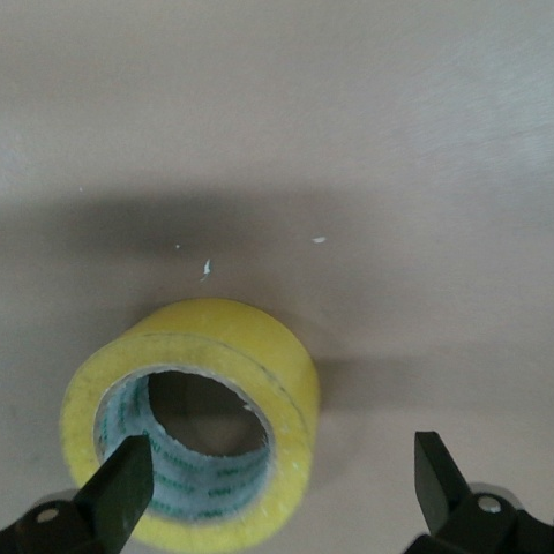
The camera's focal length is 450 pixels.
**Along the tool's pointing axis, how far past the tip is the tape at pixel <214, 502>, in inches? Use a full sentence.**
The forward offset of the tape at pixel <214, 502> from the gripper's fingertips along the tool axis is 1.5in.

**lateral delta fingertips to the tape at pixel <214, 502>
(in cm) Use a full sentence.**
Laterally, the tape at pixel <214, 502> lies away from the gripper tips by 3.5cm to the left.

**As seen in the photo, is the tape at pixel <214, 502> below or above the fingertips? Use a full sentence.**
The tape at pixel <214, 502> appears below the fingertips in the photo.

